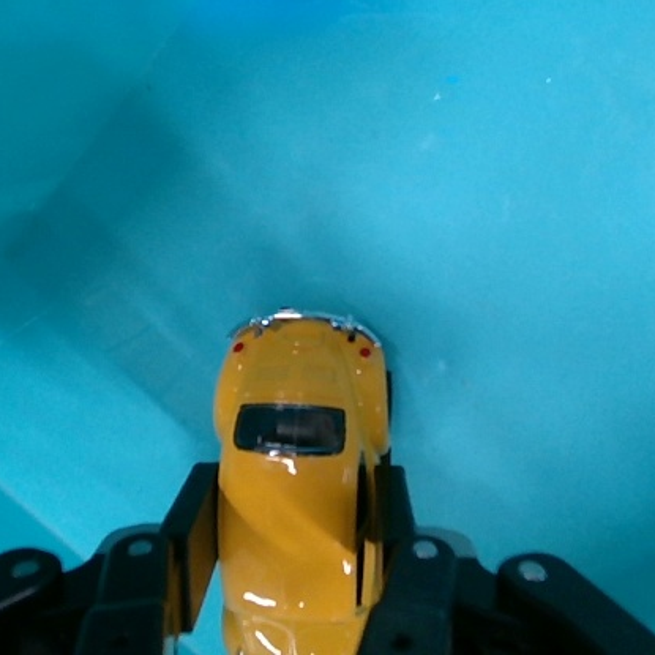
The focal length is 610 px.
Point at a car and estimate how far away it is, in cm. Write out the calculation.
Pixel: (303, 382)
Edges: (218, 482), (374, 482)
Apparent span = 374 - 218 = 156 px
Actual span ≈ 3.6 cm
Depth = focal length · actual span / apparent span = 610 · 3.6 / 156 = 14.1 cm
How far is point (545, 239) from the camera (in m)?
0.150
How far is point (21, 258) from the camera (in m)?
0.179
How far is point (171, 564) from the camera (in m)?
0.115
